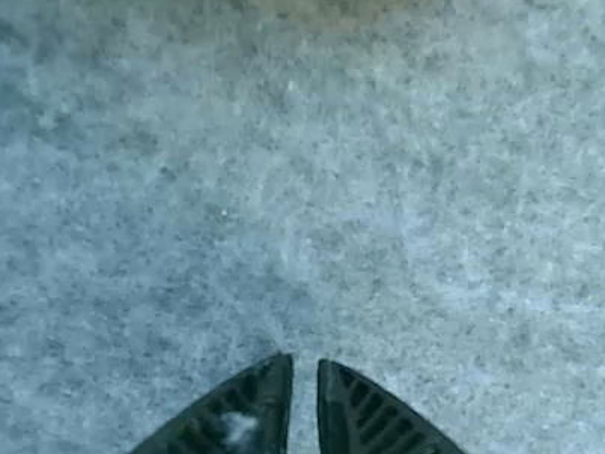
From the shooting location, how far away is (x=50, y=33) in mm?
140

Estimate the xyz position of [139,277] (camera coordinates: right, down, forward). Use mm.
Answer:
(-31, 10, 133)

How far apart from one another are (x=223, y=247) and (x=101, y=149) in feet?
0.100

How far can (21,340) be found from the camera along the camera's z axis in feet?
0.430

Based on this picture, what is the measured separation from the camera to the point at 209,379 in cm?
13.1

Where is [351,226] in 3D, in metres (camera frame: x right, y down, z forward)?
(0.010, 0.000, 0.136)

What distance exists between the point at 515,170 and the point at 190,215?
67 mm

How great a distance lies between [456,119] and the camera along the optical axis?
0.140m

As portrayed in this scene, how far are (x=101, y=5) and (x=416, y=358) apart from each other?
3.72 inches

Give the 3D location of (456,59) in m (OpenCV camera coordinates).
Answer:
(0.032, -0.035, 0.141)

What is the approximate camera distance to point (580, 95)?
0.142m

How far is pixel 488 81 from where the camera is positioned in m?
0.141

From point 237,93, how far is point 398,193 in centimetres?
3.8

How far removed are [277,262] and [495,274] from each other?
0.045m

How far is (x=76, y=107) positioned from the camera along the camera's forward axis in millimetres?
138

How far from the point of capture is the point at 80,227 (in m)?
0.134

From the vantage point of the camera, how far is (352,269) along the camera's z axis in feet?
0.443
